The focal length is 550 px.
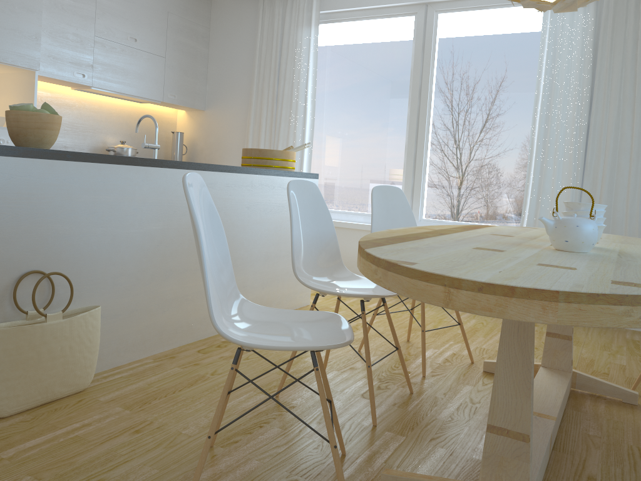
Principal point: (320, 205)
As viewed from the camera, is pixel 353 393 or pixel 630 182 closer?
pixel 353 393

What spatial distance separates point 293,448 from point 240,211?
1.61 metres

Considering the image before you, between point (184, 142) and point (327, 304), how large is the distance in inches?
110

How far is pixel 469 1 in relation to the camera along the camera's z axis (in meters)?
4.52

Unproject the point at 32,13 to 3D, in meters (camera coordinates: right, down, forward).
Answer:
(-2.02, -1.35, 3.89)

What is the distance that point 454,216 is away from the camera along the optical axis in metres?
4.63

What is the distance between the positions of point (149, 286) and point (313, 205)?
88cm

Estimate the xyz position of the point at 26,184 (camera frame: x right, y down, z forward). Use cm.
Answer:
(-109, -8, 206)

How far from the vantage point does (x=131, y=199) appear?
2.50m

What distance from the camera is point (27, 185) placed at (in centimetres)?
206

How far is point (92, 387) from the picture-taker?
2.25 m

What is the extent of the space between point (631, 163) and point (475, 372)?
6.87 ft

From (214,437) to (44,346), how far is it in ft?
2.39

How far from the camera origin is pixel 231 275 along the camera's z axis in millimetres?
1789

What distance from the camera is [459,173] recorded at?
461 cm

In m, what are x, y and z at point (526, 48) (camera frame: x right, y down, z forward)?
(1.61, -1.23, 4.35)

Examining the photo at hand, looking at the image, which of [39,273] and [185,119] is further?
[185,119]

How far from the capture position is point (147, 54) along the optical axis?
16.7 feet

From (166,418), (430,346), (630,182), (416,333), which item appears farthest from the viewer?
(630,182)

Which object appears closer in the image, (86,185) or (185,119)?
(86,185)

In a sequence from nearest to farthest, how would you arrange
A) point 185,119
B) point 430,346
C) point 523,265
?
1. point 523,265
2. point 430,346
3. point 185,119

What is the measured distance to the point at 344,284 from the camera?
2448 millimetres

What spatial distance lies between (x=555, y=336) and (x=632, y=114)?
81.9 inches
